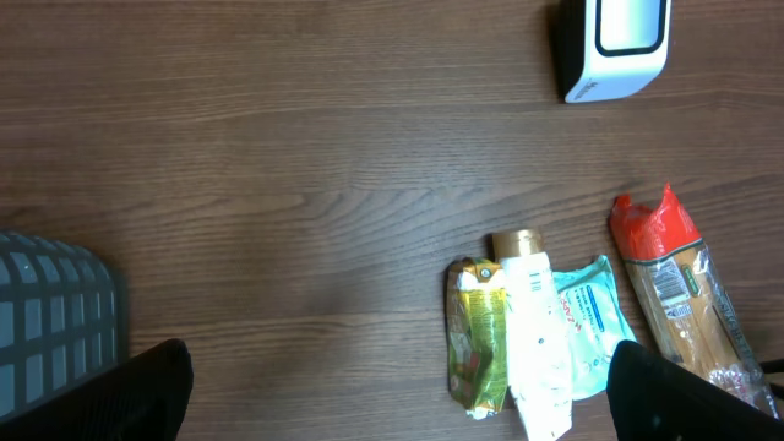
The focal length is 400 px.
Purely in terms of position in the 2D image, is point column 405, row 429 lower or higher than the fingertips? Lower
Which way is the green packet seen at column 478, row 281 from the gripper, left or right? Right
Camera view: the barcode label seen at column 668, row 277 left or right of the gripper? Right
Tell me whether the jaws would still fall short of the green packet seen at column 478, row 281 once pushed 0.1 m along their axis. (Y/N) Y
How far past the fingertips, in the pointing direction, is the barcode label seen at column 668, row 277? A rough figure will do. 26 cm
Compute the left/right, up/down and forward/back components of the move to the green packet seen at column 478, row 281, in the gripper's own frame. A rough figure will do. 8 cm to the right, 13 cm down, 23 cm forward
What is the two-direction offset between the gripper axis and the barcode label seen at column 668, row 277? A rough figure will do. 28 cm to the right, 15 cm down
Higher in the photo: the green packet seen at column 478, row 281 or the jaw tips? The green packet seen at column 478, row 281
